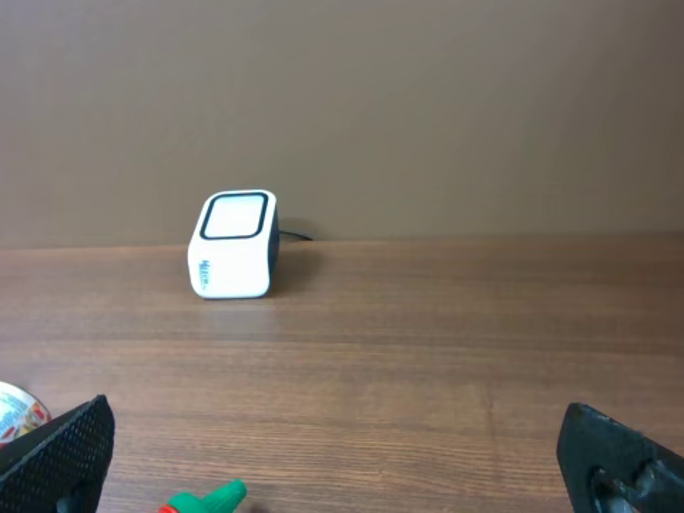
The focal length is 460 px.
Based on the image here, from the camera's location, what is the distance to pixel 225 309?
0.49m

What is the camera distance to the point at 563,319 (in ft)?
1.43

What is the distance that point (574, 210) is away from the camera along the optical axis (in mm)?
595

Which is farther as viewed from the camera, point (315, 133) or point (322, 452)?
point (315, 133)

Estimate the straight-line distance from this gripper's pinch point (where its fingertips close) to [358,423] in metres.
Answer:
0.26

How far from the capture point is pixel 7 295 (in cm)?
56.2

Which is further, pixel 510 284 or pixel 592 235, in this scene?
pixel 592 235

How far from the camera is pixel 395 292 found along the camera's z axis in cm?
50.2

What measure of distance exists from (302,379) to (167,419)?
4.28 inches

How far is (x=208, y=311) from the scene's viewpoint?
49.2 centimetres

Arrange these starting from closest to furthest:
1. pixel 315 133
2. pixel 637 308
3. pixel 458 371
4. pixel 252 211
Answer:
pixel 458 371 → pixel 637 308 → pixel 252 211 → pixel 315 133

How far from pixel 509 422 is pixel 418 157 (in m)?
0.35

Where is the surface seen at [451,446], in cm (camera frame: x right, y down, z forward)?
(7.3, 12.8, 31.2)

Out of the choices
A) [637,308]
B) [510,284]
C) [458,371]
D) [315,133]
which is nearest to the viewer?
[458,371]

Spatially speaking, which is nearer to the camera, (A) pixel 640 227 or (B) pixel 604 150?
(B) pixel 604 150

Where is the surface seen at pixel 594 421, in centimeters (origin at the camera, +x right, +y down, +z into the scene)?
(4.6, 3.0, 8.4)

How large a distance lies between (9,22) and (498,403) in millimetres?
690

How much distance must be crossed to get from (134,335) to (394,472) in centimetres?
29.7

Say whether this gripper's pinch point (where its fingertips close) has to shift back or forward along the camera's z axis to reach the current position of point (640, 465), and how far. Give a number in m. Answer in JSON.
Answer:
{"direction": "back", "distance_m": 0.024}

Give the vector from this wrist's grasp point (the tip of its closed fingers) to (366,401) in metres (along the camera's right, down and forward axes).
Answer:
(0.020, 0.077, 0.261)

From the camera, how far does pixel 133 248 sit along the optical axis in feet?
2.17

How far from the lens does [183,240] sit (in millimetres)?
669

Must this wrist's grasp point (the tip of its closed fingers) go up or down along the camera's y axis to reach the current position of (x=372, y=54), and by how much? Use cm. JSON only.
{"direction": "up", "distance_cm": 26.8}

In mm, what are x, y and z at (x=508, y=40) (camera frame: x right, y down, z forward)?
(185, -241, 515)

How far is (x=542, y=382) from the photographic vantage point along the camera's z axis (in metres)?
0.36

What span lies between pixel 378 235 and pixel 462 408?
32.9cm

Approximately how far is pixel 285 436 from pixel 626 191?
1.680ft
